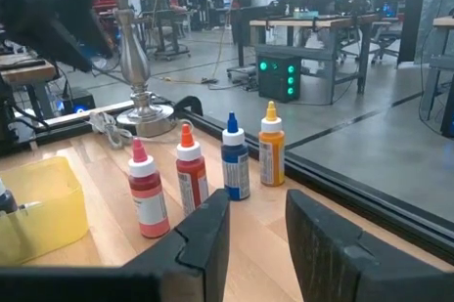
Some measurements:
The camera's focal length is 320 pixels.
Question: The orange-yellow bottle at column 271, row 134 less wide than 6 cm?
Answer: yes

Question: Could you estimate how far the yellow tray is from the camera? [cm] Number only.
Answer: 33.4

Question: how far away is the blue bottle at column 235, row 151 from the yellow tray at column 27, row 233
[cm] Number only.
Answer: 25.0

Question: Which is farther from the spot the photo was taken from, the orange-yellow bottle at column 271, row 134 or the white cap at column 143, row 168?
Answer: orange-yellow bottle

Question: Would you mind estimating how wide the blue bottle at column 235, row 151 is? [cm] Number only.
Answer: 3.3

